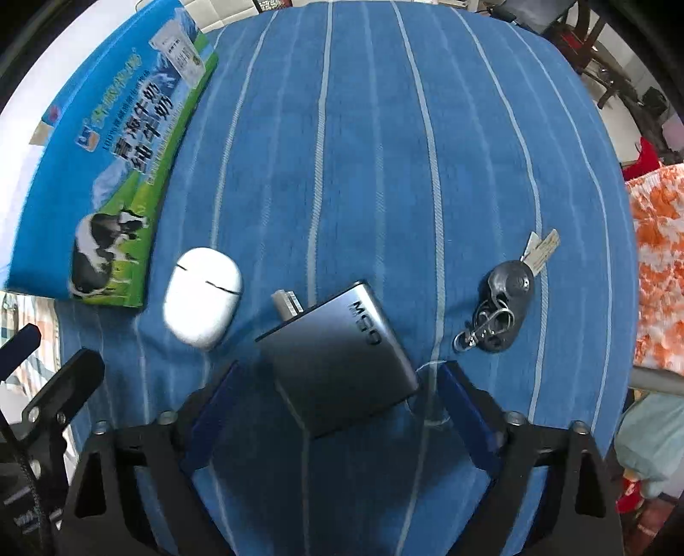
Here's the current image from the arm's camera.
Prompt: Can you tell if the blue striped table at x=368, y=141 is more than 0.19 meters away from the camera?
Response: nope

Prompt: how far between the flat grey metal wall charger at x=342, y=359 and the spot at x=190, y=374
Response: 0.110 meters

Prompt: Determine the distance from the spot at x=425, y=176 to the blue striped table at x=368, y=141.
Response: 0.040 meters

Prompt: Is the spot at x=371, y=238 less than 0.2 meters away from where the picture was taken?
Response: yep

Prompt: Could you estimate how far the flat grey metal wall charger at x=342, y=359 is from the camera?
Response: 0.106 meters

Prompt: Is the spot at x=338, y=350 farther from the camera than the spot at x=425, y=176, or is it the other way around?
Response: the spot at x=425, y=176

